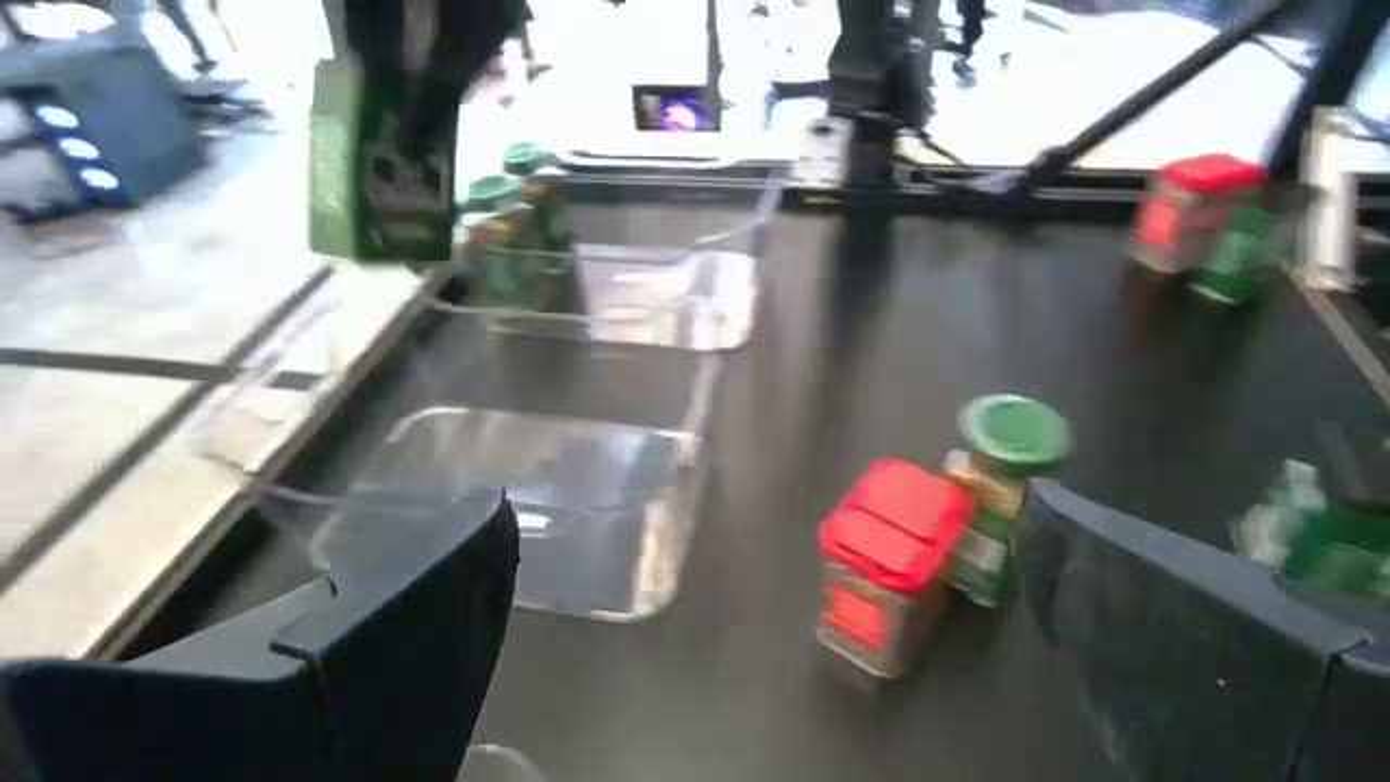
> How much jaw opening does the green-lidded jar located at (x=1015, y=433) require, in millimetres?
45 mm
